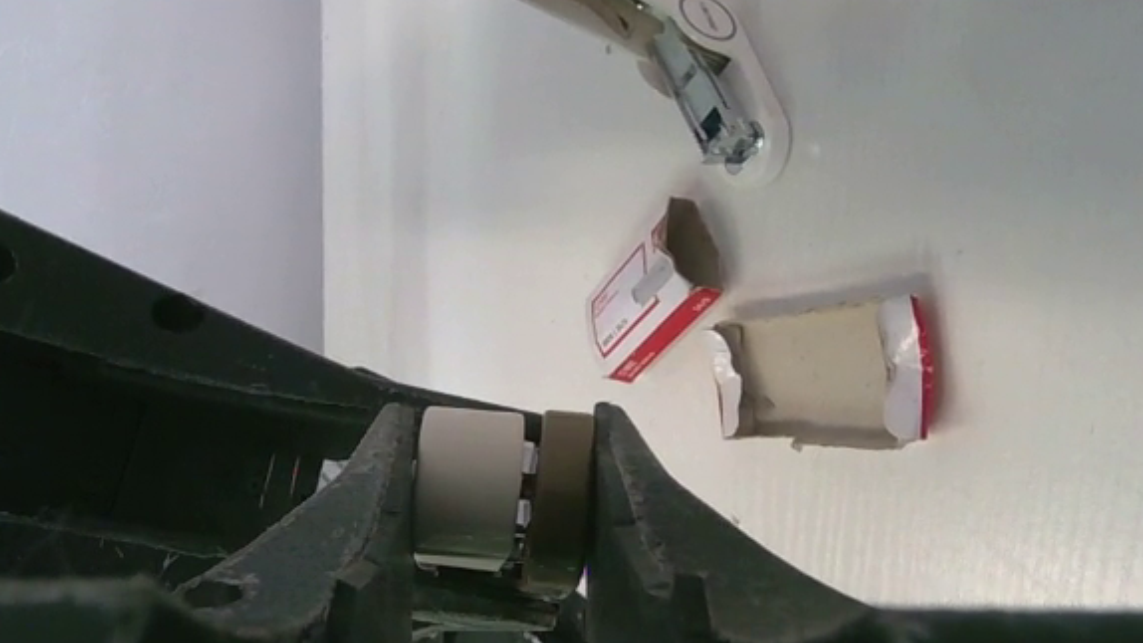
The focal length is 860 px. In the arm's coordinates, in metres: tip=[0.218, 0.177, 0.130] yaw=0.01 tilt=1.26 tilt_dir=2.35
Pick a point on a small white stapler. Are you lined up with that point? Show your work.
Small white stapler: pixel (668, 22)
Spot straight below the gripper: (994, 363)
Error right in the picture ≈ -0.104 m
Error up in the picture ≈ 0.095 m
Picture right, in the arm's axes = (cos(yaw), sin(yaw)) = (cos(0.01), sin(0.01)) = (1.000, 0.010)
Picture up, in the arm's axes = (-sin(yaw), cos(yaw)) = (-0.010, 1.000)
Move = error right × picture right + error up × picture up = -0.104 × (1.000, 0.010) + 0.095 × (-0.010, 1.000) = (-0.105, 0.094) m
Target = tip + move = (0.218, 0.177) + (-0.105, 0.094) = (0.113, 0.271) m
Distance to move = √((-0.105)² + 0.094²) = 0.141 m
Lined up (within 0.02 m)? 0.141 ≥ 0.02, so no
